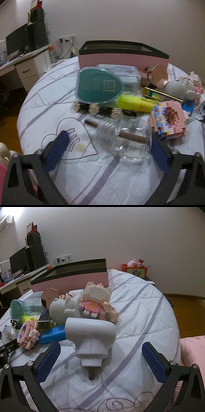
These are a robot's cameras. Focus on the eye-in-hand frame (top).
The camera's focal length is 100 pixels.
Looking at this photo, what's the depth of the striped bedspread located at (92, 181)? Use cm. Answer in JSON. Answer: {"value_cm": 6.9}
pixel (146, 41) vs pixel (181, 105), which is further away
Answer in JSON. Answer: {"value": "pixel (146, 41)"}
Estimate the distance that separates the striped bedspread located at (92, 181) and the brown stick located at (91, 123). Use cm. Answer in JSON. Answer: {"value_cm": 7.1}
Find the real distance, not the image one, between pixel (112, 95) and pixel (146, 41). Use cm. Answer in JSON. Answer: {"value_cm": 153.8}
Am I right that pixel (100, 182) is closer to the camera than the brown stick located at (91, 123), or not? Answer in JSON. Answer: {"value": true}
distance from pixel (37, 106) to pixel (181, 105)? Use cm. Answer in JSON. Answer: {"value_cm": 23.8}
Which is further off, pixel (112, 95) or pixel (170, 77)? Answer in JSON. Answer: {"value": "pixel (170, 77)"}
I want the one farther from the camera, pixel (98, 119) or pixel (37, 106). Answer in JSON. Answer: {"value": "pixel (37, 106)"}
